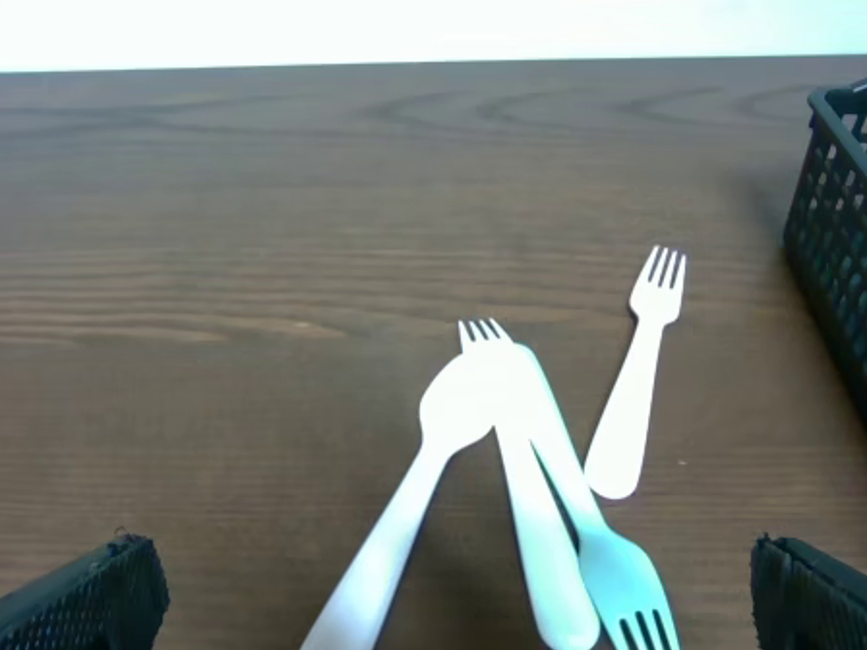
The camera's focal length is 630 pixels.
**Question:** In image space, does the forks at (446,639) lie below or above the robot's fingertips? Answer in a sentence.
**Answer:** The forks at (446,639) appears below the robot's fingertips in the image.

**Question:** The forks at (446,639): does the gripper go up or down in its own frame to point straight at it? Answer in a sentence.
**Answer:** In the tool frame, pointing straight at the forks at (446,639) requires the gripper to move down.

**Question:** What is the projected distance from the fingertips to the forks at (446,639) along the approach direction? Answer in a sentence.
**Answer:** The axial distance from the jaws to the forks at (446,639) is 80 mm.

